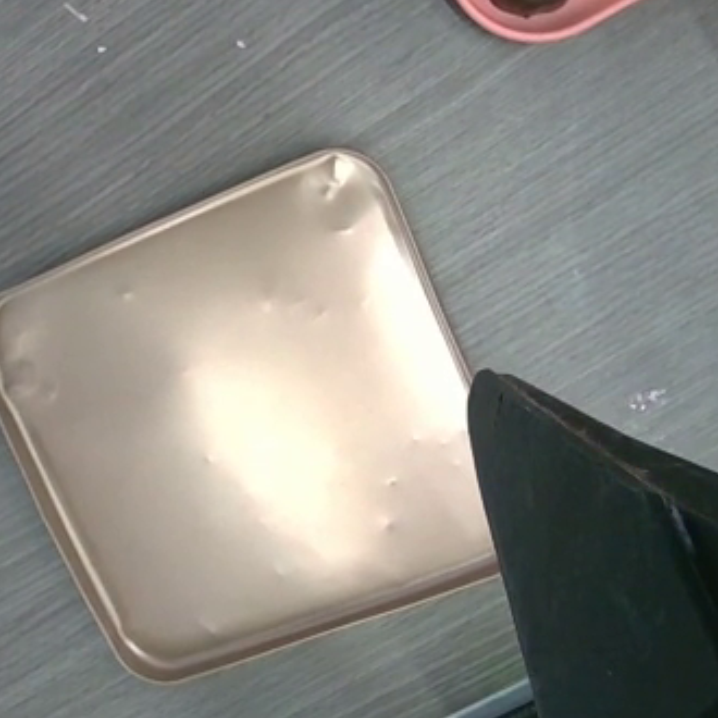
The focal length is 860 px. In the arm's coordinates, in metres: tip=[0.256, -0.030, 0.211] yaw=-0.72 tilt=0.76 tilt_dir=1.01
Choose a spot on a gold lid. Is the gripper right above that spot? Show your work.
Gold lid: pixel (240, 429)
Spot straight below the gripper: (300, 263)
Error right in the image: about -0.024 m
Error up in the image: about -0.071 m
Image right, in the arm's axes = (cos(yaw), sin(yaw)) = (cos(-0.72), sin(-0.72)) = (0.752, -0.659)
Image up, in the arm's axes = (-sin(yaw), cos(yaw)) = (0.659, 0.752)
Move = error right * image right + error up * image up = -0.024 * (0.752, -0.659) + (-0.071) * (0.659, 0.752) = (-0.065, -0.038) m
New position = tip + move = (0.256, -0.030) + (-0.065, -0.038) = (0.191, -0.068) m
Length of the move = sqrt((-0.065)^2 + (-0.038)^2) = 0.075 m
Lined up (within 0.02 m)? 0.075 >= 0.02, so no
